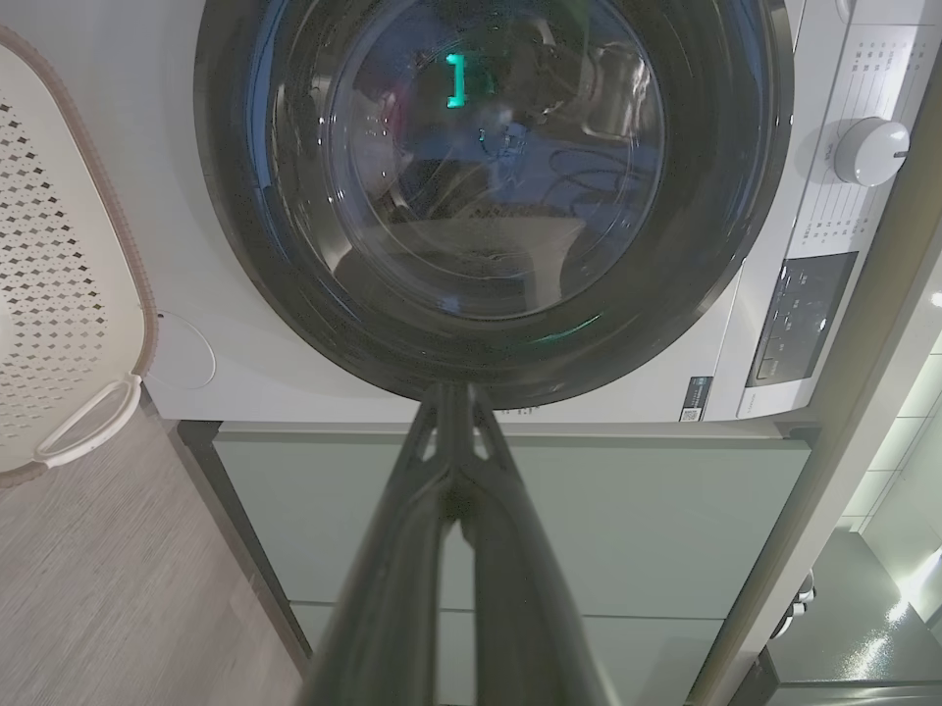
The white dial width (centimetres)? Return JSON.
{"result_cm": 5.6}

